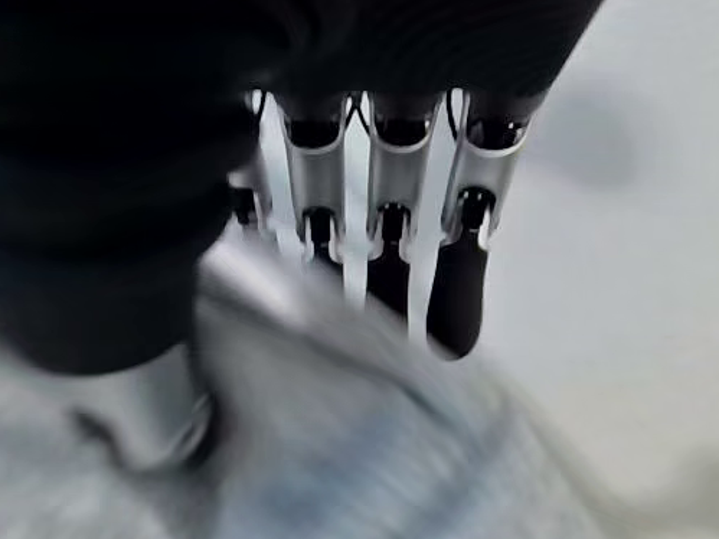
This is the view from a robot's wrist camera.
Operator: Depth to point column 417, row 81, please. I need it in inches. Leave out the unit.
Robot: 3.0
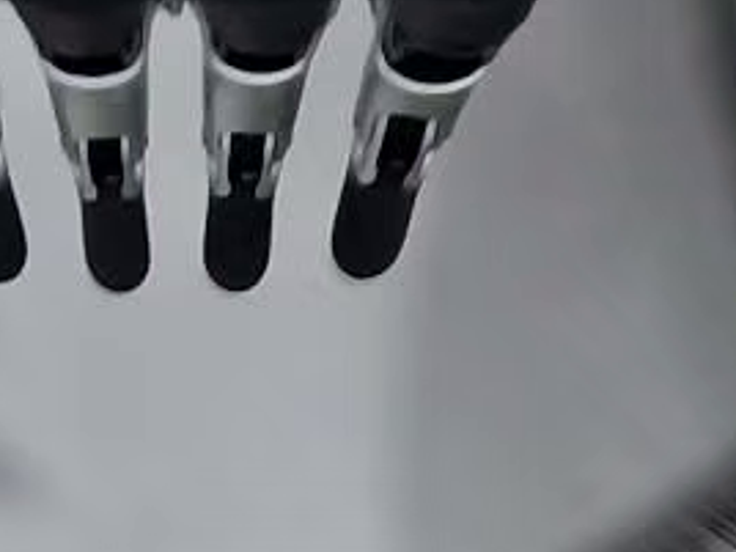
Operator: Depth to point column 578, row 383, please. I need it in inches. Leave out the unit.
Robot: 29.8
